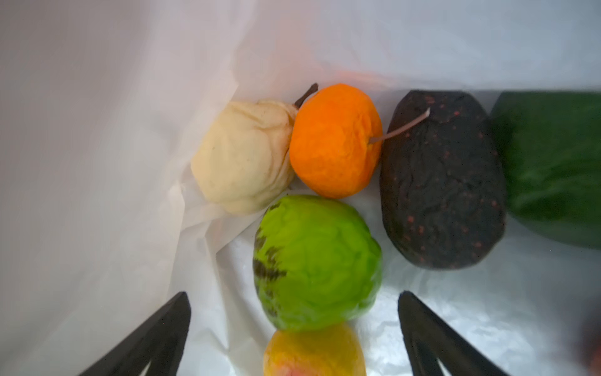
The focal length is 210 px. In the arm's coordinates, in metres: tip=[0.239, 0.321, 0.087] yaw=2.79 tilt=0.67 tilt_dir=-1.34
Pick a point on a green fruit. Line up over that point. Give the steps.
Green fruit: at (315, 260)
Spot straight below the gripper: (291, 302)
Gap right in the image ≈ 0.011 m
Gap up in the image ≈ 0.018 m
Image right, in the arm's axes = (cos(yaw), sin(yaw)) = (cos(2.79), sin(2.79)) = (-0.939, 0.344)
Image up, in the arm's axes = (-sin(yaw), cos(yaw)) = (-0.344, -0.939)
Move = gap right × image right + gap up × image up = 0.011 × (-0.939, 0.344) + 0.018 × (-0.344, -0.939) = (-0.017, -0.013) m
New position = tip + move = (0.239, 0.321) + (-0.017, -0.013) = (0.222, 0.308) m
Length of the move = √((-0.017)² + (-0.013)²) = 0.021 m
Lined up before moving (within 0.02 m)? 0.021 ≥ 0.02, so no
